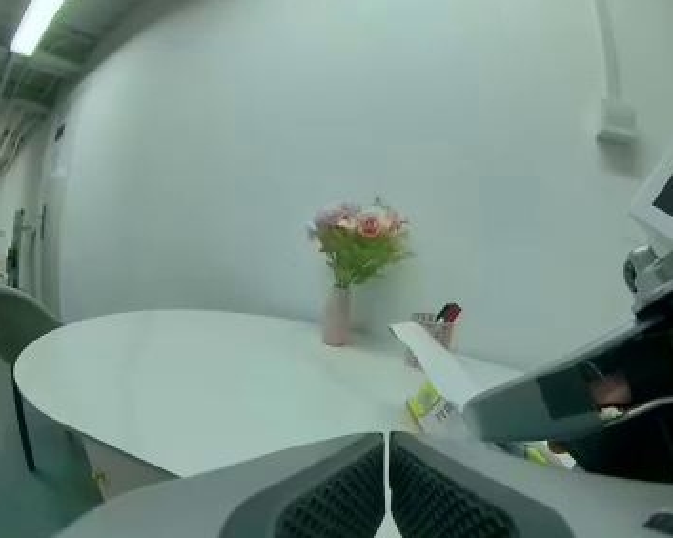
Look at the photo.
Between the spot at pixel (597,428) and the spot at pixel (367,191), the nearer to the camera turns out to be the spot at pixel (597,428).
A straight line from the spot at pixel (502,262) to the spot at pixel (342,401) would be 0.458m long.
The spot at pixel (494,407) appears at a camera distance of 0.116m.
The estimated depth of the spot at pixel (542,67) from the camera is 0.524m.
